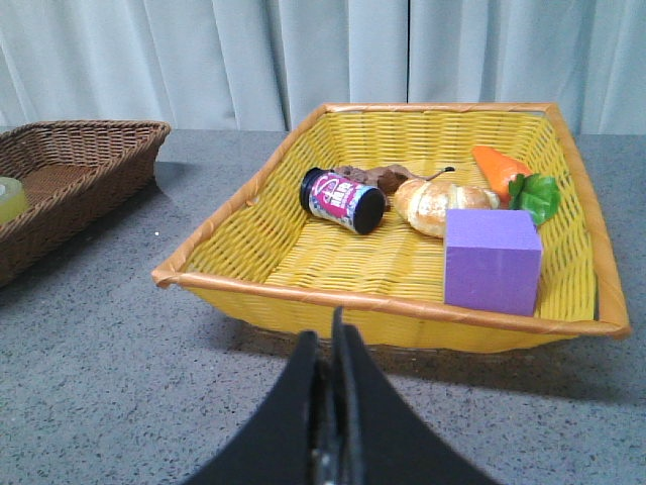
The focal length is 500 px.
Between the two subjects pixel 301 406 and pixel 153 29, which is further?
pixel 153 29

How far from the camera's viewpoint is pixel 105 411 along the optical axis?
0.33 metres

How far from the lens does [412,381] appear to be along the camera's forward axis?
33.0 centimetres

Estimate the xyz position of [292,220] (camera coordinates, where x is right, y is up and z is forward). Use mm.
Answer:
(-28, 10, 499)

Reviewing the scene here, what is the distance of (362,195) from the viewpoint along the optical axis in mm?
461

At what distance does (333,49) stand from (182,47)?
240 millimetres

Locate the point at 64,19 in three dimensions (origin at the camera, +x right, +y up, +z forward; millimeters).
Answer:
(-419, 346, 822)

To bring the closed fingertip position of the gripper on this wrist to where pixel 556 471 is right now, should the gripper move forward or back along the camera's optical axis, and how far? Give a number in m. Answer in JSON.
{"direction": "forward", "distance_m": 0.153}

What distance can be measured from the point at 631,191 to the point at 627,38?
22.0 cm

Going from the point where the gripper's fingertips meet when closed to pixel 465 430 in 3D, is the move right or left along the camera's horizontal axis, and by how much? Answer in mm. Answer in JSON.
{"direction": "right", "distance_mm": 83}

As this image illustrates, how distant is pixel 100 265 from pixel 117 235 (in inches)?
2.22

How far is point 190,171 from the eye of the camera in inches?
27.03

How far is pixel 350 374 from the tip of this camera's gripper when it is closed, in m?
0.03

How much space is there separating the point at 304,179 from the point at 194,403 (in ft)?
0.82

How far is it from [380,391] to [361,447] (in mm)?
16

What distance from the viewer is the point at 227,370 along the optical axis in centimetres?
35.2

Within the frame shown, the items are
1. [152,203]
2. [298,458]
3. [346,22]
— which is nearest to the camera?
[298,458]

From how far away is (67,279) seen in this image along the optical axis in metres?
0.47

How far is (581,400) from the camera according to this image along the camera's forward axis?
0.31 meters

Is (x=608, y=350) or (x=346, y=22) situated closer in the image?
(x=608, y=350)

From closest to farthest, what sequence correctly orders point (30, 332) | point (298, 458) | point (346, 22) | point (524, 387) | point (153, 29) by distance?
point (298, 458)
point (524, 387)
point (30, 332)
point (346, 22)
point (153, 29)

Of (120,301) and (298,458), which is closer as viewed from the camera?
(298,458)

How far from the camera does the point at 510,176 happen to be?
46.6cm

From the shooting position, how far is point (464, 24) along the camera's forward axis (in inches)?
26.18

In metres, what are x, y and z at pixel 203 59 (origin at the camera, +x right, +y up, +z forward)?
(-0.182, 0.269, 0.783)

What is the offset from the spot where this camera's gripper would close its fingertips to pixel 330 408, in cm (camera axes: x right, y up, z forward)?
(-0.1, -0.4, -1.7)

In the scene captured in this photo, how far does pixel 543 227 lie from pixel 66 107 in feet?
2.75
